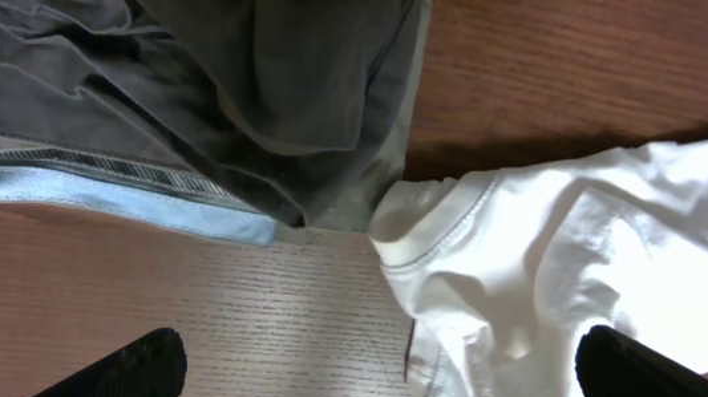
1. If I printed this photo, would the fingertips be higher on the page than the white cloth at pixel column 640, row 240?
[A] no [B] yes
[A]
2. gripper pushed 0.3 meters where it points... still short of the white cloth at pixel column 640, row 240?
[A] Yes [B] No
[B]
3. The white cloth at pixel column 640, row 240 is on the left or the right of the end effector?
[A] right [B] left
[A]
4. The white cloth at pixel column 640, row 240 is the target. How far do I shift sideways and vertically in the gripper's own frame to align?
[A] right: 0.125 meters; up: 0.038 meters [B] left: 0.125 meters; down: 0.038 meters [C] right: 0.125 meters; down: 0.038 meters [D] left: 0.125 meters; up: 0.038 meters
[C]
